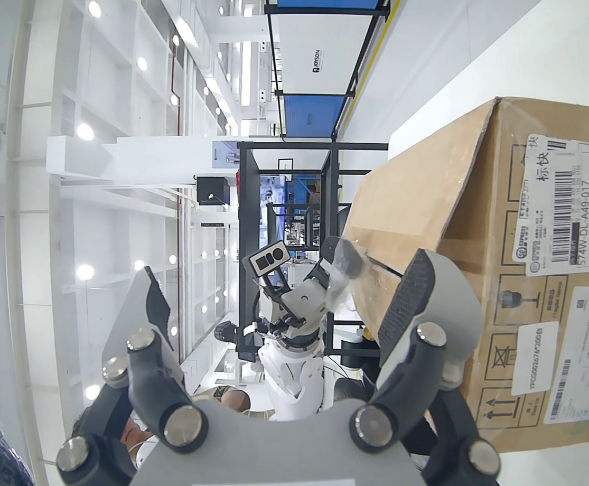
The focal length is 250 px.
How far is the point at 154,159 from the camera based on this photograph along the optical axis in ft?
12.55

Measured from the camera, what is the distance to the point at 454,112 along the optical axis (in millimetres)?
428

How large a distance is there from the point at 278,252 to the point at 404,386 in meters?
0.32

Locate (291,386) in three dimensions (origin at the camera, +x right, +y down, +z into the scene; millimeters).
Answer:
(-5, 230, 406)

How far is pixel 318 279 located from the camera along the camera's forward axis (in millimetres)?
341

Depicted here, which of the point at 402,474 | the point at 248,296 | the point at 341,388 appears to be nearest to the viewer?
the point at 402,474

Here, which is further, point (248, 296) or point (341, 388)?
point (341, 388)

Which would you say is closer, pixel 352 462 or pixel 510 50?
pixel 352 462

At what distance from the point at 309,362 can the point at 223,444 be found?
358 mm

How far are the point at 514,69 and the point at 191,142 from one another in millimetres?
4016

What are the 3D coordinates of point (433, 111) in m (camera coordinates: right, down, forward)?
(0.285, -0.267, 0.503)

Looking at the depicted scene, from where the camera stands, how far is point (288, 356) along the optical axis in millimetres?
374

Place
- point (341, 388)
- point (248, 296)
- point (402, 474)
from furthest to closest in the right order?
point (341, 388), point (248, 296), point (402, 474)

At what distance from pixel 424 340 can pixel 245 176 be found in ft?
3.04

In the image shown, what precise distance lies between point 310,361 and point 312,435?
358 mm

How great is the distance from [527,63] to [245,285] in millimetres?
892

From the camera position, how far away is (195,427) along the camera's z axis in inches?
2.40

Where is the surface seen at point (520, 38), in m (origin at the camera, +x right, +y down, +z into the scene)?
(0.279, -0.252, 0.279)

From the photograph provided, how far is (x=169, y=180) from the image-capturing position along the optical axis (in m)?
3.85

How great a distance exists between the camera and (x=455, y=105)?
0.43m

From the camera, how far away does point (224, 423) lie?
2.54 inches

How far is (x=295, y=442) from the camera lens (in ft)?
0.20
